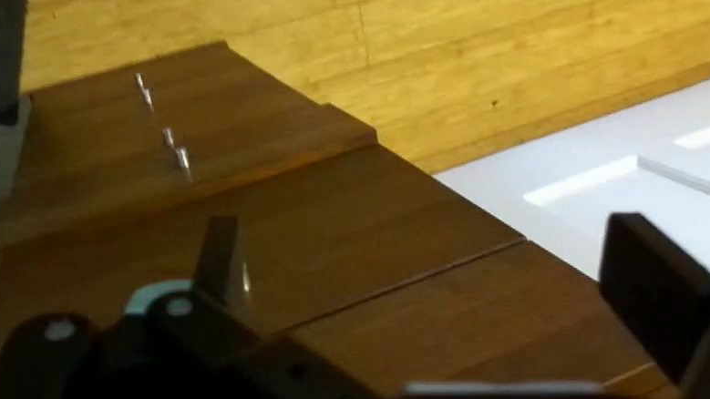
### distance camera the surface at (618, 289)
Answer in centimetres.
~16.1 centimetres

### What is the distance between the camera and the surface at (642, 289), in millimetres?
~149 millimetres

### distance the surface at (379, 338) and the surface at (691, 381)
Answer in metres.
~0.274 metres

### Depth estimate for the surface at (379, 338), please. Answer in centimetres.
~36.3 centimetres

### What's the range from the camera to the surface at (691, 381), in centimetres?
~9.6 centimetres

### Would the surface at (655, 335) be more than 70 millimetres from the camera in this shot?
yep

